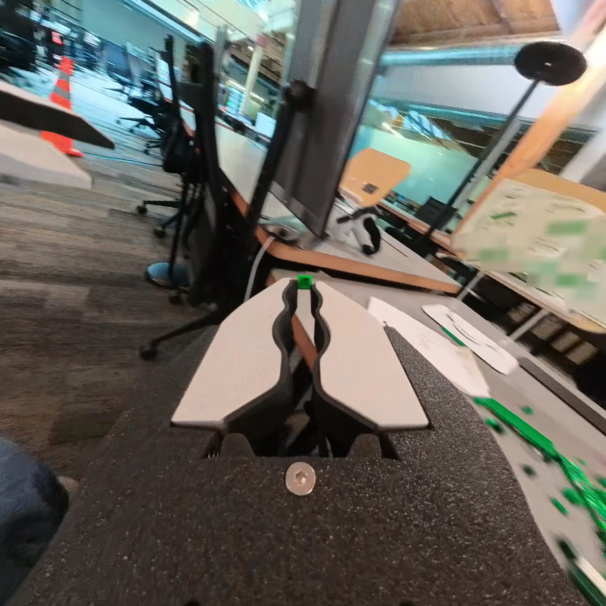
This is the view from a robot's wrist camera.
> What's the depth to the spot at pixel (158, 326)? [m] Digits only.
1.146
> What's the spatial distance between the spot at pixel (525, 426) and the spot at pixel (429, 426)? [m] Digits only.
0.470
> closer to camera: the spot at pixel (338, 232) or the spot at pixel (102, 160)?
spot at pixel (338, 232)
